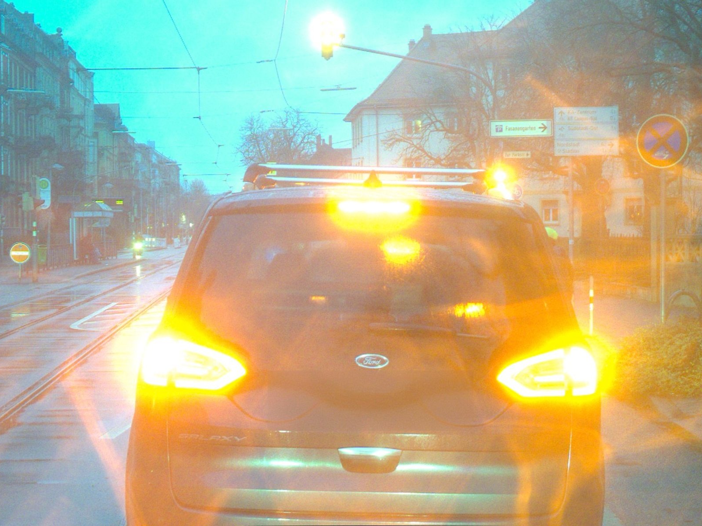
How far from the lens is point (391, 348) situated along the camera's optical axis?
205 inches

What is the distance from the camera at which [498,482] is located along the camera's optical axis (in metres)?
5.14

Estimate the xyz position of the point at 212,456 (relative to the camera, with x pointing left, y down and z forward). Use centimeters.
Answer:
(48, 67, 519)

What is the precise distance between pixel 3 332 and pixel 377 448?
42922mm

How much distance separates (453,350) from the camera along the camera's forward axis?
5135mm

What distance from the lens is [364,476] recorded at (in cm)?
518

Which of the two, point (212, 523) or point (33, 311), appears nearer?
point (212, 523)

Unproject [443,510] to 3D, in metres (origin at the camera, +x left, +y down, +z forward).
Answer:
(-0.32, 0.84, 5.11)

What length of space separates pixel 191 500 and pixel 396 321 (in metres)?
0.94

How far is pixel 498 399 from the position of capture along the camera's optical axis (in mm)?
5164

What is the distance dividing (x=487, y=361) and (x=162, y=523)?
124cm

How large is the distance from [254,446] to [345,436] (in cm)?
31

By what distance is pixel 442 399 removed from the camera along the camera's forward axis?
520 cm

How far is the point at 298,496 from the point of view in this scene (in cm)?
513

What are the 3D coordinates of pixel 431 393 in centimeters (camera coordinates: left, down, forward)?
(-28, 45, 517)

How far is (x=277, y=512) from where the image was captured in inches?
201

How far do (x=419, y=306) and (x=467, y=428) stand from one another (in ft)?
1.46

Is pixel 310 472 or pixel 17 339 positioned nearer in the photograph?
pixel 310 472

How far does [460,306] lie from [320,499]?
0.83m

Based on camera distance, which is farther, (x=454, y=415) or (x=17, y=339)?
(x=17, y=339)

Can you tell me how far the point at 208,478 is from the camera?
5168 mm
